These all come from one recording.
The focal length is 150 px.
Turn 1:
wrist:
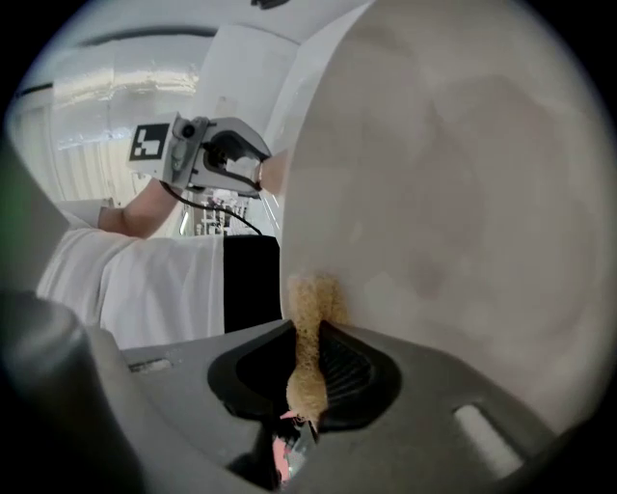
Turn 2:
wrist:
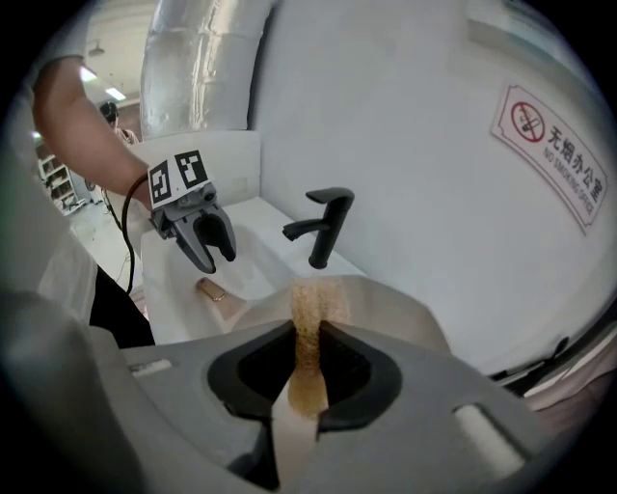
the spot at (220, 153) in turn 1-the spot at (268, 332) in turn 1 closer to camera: the spot at (268, 332) in turn 1
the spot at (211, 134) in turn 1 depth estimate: 13.2 centimetres
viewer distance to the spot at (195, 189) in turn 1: 16.2 centimetres
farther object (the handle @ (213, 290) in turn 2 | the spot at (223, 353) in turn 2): the handle @ (213, 290) in turn 2
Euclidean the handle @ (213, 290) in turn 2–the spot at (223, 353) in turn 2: 35.0 centimetres
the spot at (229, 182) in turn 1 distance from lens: 16.1 centimetres
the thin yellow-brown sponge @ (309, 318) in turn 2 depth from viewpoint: 9.9 centimetres
